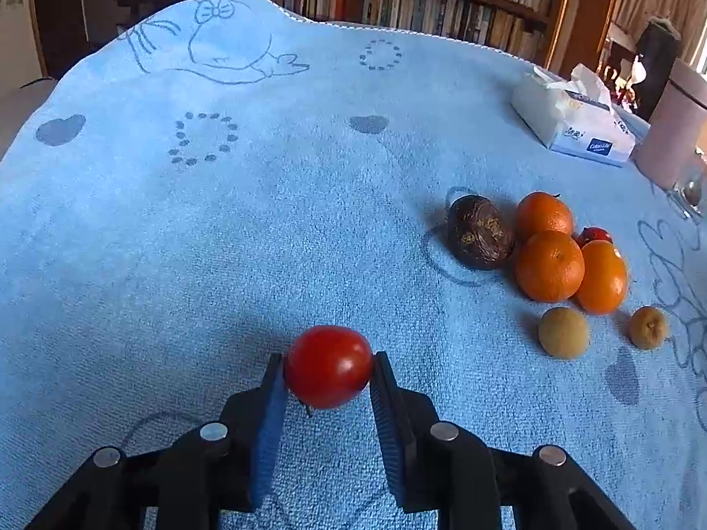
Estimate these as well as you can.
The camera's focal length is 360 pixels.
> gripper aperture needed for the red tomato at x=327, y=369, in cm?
2.9 centimeters
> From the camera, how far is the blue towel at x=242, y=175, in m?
0.213 meters
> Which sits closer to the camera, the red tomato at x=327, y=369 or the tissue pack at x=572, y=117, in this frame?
the red tomato
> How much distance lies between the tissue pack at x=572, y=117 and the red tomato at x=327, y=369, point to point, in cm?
32.3 centimeters
